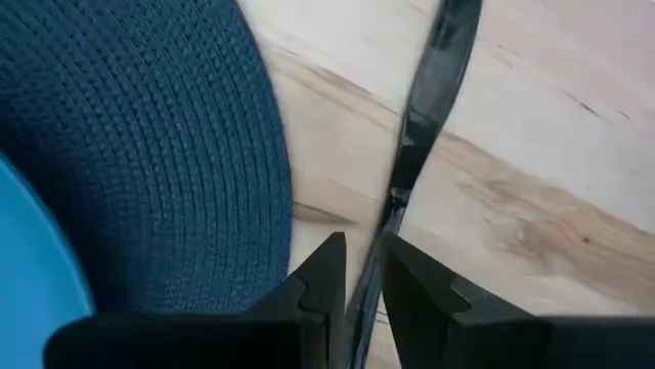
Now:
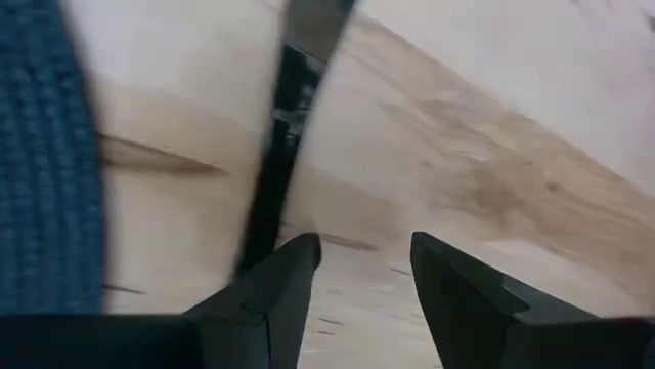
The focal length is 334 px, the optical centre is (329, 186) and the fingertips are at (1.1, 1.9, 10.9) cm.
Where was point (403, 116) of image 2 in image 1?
[471, 190]
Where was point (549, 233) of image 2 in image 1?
[586, 273]
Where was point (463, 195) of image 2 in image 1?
[514, 242]
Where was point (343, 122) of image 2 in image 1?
[432, 194]
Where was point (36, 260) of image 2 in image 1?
[252, 271]
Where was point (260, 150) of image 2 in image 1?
[379, 212]
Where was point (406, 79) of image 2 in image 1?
[474, 167]
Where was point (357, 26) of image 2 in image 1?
[442, 137]
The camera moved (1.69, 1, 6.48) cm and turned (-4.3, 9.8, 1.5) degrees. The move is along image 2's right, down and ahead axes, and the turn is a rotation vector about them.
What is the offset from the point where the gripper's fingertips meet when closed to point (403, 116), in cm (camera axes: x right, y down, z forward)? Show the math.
Match in image 1: (471, 190)
Lens distortion: small
With the camera's turn undone = (471, 190) rotated by (4.3, -9.8, -1.5) degrees = (407, 163)
Disparity in y = 163 - 116 = 47 px
Pixels from centre = 163 - 186 = -23 px
Depth = (focal length * move down - pixels from centre * move ahead) / disparity = (334 * 1 - (-23) * 6.48) / 47 = (334 - (-149.04)) / 47 = 483.04 / 47 = 10.3 cm
Right of the camera = (x - centre x) * depth / focal length = (403 - 329) * 10.3 / 334 = 2.3 cm
Down from the camera = (y - centre y) * depth / focal length = (116 - 186) * 10.3 / 334 = -2.2 cm
Offset = (right, down, depth) - fingertips = (2.3, -2.2, 10.3) - (1.1, 1.9, 10.9) = (1.2, -4.1, -0.6) cm
Between the fingers? no
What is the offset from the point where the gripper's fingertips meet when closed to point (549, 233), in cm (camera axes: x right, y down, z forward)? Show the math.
Match in image 1: (586, 273)
Lens distortion: small
With the camera's turn undone = (586, 273) rotated by (4.3, -9.8, -1.5) degrees = (504, 234)
Disparity in x = 504 - 549 = -45 px
Pixels from centre = 504 - 329 = 175 px
Depth = (focal length * move right - pixels from centre * move ahead) / disparity = (334 * 1.69 - 175 * 6.48) / (-45) = (564.46 - 1134) / (-45) = -569.54 / (-45) = 12.7 cm
Right of the camera = (x - centre x) * depth / focal length = (549 - 329) * 12.7 / 334 = 8.4 cm
Down from the camera = (y - centre y) * depth / focal length = (233 - 186) * 12.7 / 334 = 1.8 cm
Offset = (right, down, depth) - fingertips = (8.4, 1.8, 12.7) - (1.1, 1.9, 10.9) = (7.3, -0.1, 1.8) cm
Between the fingers? no
